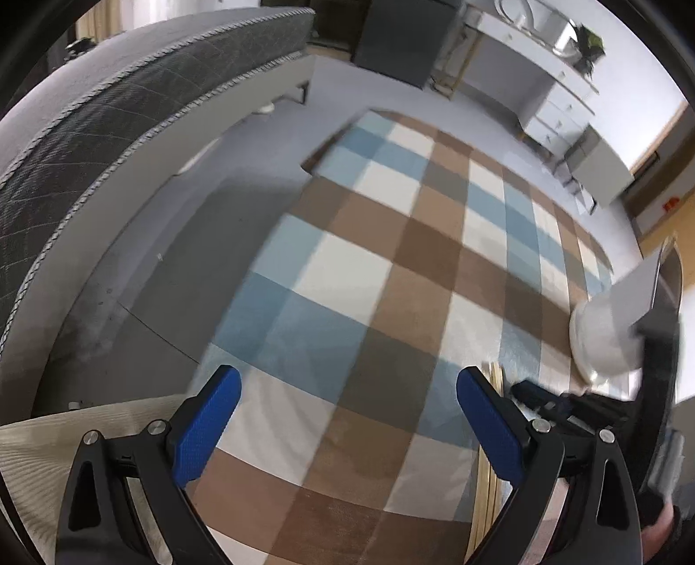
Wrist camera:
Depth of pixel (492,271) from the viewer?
Approximately 25.9 cm.
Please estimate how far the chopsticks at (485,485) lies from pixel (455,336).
They're about 13.4 cm apart.
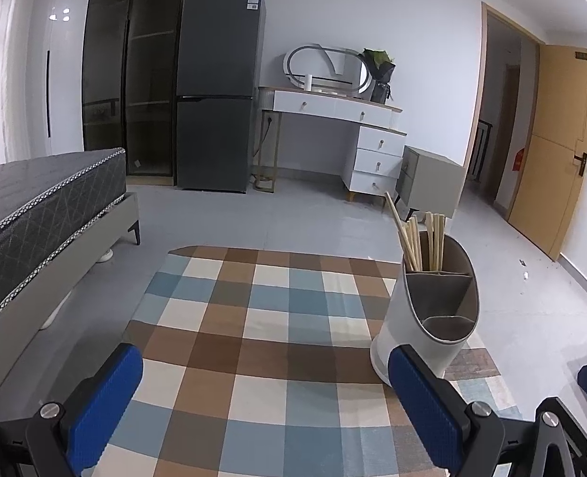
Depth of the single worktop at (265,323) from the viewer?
Approximately 40.9 cm.
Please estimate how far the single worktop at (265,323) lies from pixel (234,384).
They're about 11.7 cm apart.
